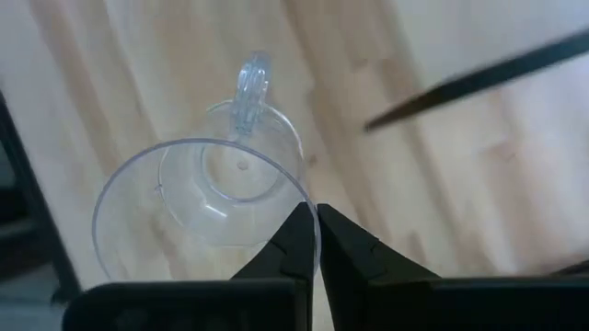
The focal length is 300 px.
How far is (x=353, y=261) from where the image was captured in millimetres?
68

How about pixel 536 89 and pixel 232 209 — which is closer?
pixel 232 209

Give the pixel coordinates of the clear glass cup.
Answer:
(198, 197)

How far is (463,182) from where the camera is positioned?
314mm

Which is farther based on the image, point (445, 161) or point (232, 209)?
point (445, 161)

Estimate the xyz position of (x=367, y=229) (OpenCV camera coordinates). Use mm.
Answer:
(79, 69, 320)

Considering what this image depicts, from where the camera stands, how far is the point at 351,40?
1.019 feet

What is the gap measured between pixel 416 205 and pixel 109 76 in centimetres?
35.7

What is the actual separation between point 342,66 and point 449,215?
194 mm

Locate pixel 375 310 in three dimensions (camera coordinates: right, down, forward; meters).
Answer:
(0.016, 0.028, 0.058)

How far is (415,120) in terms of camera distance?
1.025 feet

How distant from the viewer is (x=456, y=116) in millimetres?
311

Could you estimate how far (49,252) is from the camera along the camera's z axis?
0.324 metres

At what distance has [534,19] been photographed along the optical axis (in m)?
0.302

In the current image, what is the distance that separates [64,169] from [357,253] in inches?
14.40

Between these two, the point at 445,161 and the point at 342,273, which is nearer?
the point at 342,273

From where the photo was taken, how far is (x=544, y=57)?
5.27 inches

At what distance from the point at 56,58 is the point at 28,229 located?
0.190 meters
